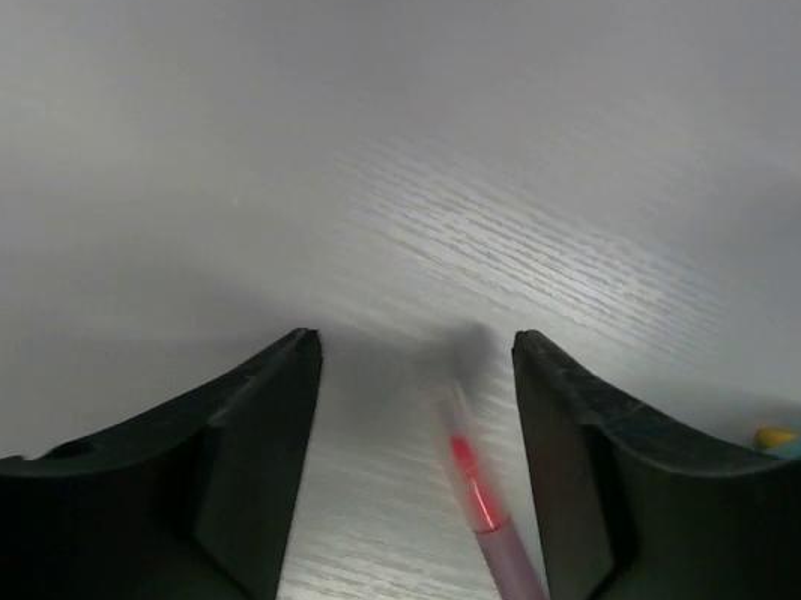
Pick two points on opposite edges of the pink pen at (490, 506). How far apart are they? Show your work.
Real size ≈ 1.1 cm
Endpoints: (467, 517), (504, 501)
Size in pixels = √((504 - 467)² + (517 - 501)²) = 40 px
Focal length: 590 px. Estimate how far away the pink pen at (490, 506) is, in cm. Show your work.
Distance = focal length × real size / size in pixels = 590 × 1.1 / 40 = 16.2 cm
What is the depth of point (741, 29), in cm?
17.4
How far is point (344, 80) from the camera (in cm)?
15.0
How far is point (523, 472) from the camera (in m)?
0.164
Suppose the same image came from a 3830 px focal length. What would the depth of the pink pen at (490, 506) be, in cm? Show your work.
Distance = focal length × real size / size in pixels = 3830 × 1.1 / 40 = 105.3 cm
